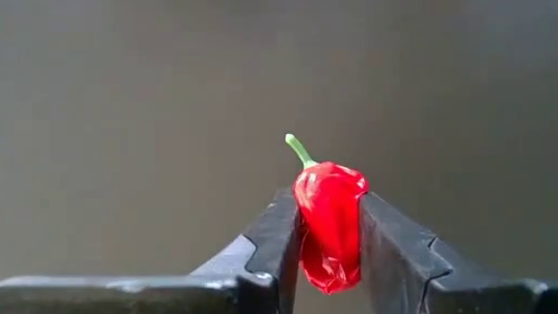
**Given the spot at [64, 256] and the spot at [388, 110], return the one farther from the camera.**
spot at [64, 256]

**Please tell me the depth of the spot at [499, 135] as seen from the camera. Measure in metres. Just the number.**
0.213

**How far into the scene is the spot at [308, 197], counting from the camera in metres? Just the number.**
0.098

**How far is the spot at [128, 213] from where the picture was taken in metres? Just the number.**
0.261

